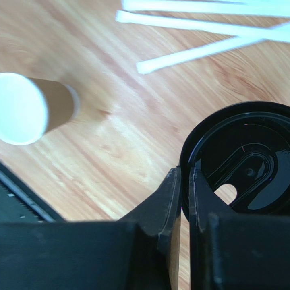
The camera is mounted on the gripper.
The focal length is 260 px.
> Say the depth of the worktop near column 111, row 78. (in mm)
391 millimeters.
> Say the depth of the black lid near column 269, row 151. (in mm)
143 millimeters.
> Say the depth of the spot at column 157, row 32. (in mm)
353 millimeters.
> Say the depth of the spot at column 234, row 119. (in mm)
138 millimeters.
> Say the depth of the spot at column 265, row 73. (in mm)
318 millimeters.
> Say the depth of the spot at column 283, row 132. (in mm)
138 millimeters.
